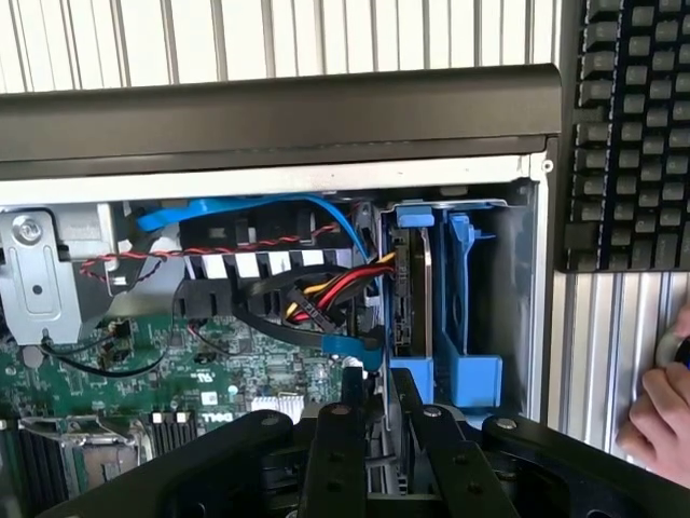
The z-distance from the camera to the keyboard at x=636, y=131 is 0.302 m.
The distance from the camera to the blue carrier at x=464, y=291 is 0.227 m.
Given the point at x=383, y=114 and the disk at x=414, y=291, the farther one from the lens is the disk at x=414, y=291.
Ranking the point at x=19, y=122 and the point at x=334, y=366 by depth, the farther comes out as the point at x=334, y=366.
From the viewpoint of this photo, the point at x=332, y=187 is 0.180 m away.
The range from the camera to the point at x=653, y=147 is 0.306 m.
The keyboard at x=636, y=131 and the point at x=383, y=114 sit about 0.235 m from each other.
